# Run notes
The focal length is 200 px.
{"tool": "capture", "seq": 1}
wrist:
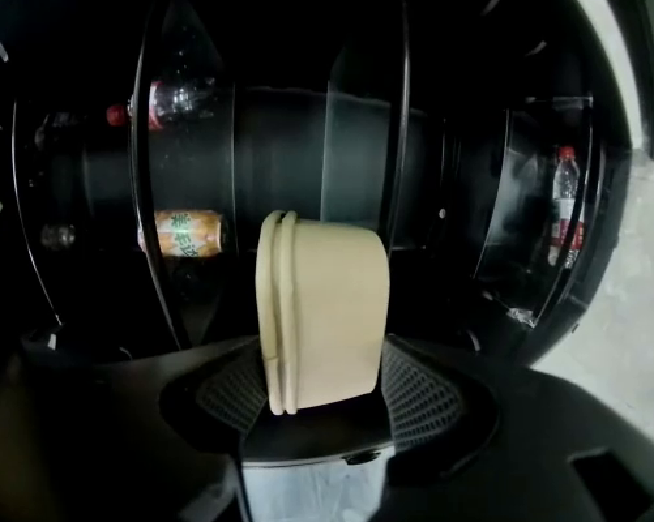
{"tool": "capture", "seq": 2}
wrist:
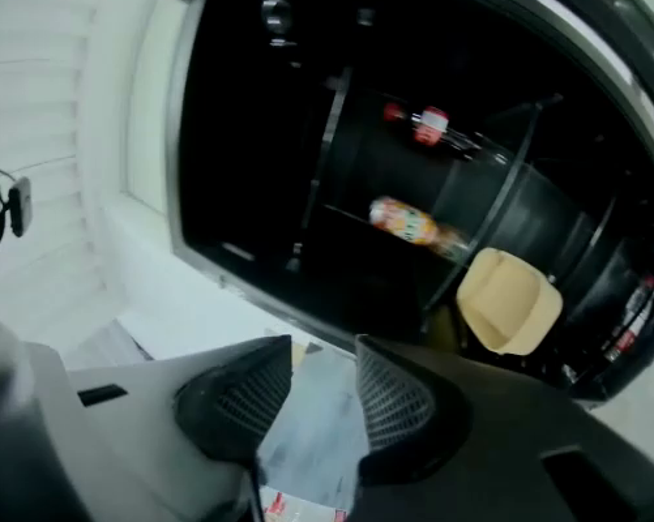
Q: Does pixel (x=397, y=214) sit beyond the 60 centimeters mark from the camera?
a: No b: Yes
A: a
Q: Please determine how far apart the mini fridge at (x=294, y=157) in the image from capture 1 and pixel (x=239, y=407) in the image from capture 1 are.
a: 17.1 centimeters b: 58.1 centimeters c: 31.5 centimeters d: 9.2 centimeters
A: c
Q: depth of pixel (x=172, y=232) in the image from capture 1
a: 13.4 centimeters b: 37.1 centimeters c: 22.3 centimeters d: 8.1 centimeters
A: c
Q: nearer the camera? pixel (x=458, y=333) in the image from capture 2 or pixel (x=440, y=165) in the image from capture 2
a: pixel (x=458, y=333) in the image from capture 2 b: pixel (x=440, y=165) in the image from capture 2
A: a
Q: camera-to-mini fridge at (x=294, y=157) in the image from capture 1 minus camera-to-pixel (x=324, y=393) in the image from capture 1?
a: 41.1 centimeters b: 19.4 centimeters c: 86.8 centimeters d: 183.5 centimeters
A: b
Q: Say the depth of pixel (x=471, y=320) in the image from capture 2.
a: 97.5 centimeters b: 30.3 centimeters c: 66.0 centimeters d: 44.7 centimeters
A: b
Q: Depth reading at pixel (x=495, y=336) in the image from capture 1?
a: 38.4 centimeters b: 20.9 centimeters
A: b
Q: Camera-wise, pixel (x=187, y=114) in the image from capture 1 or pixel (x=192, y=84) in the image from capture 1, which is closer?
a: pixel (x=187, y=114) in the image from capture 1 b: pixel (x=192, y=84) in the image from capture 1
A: b
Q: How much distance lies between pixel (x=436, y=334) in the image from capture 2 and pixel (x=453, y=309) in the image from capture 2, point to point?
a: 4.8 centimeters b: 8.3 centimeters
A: b
